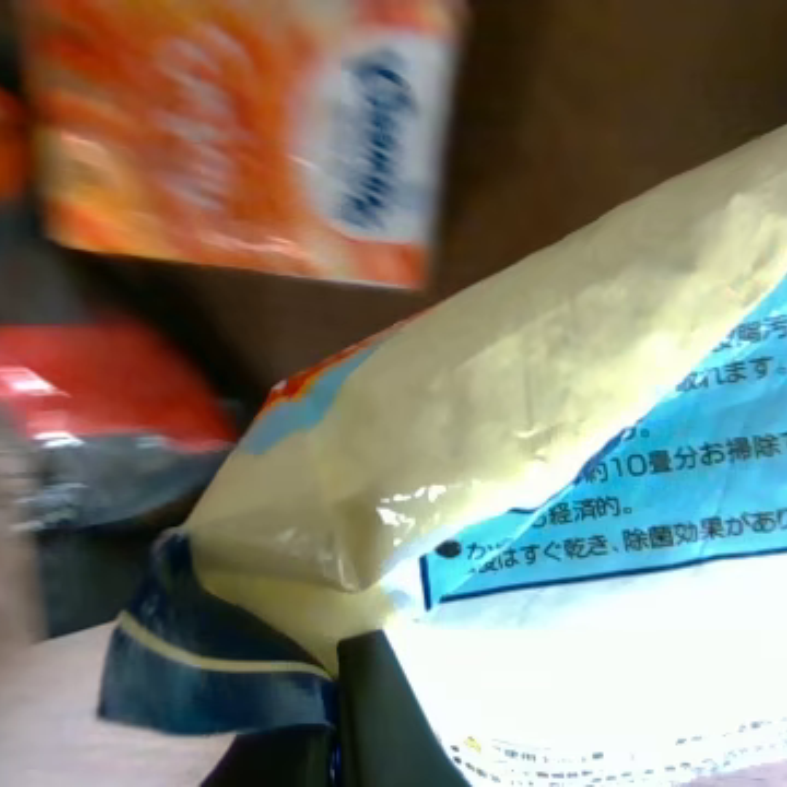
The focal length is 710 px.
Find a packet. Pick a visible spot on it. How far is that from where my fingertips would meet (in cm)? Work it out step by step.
Where the fingertips would meet: pixel (335, 645), depth ≈ 9.5 cm
Packet: pixel (245, 116), depth ≈ 12.5 cm
Forward = object depth − fingertip depth = 12.5 − 9.5 = 3.0 cm
Right of the fingertips ≈ -1.6 cm
Down from the fingertips ≈ -8.3 cm
Total distance = √(forward² + right² + down²) = √(3.0² + (-1.6)² + (-8.3)²) = 9.0 cm
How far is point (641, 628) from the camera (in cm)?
11.2
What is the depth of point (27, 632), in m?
0.25
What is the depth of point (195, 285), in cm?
17.2
